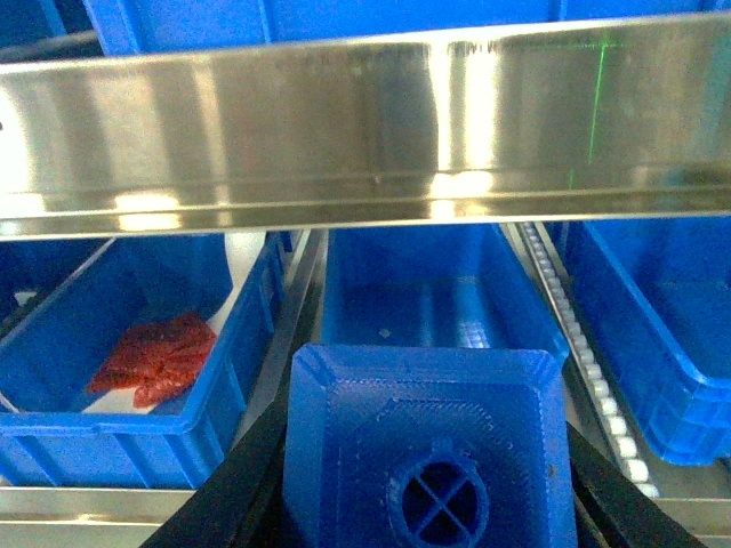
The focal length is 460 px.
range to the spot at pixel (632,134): 233 millimeters
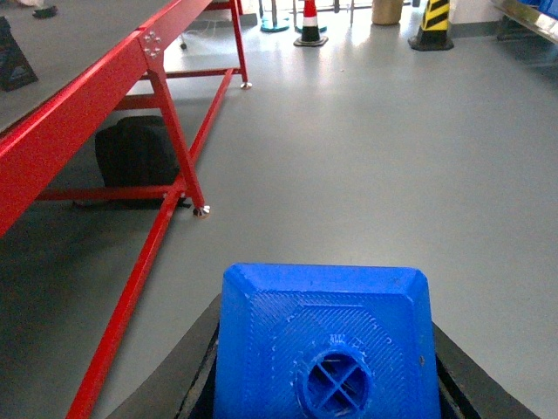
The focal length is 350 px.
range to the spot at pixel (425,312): 70 millimeters
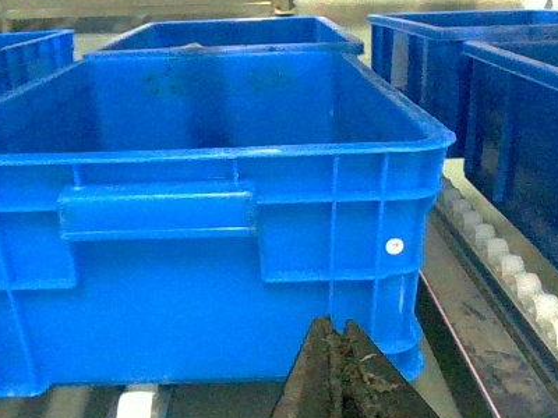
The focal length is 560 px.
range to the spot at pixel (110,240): 305 millimeters
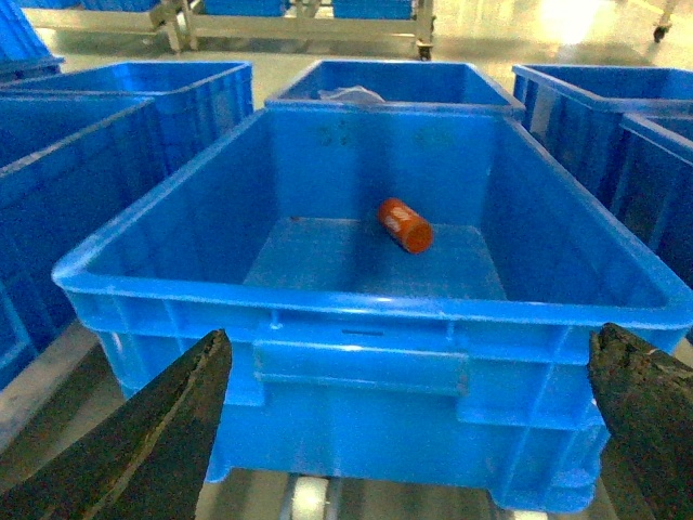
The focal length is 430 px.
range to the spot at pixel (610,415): 95 millimeters
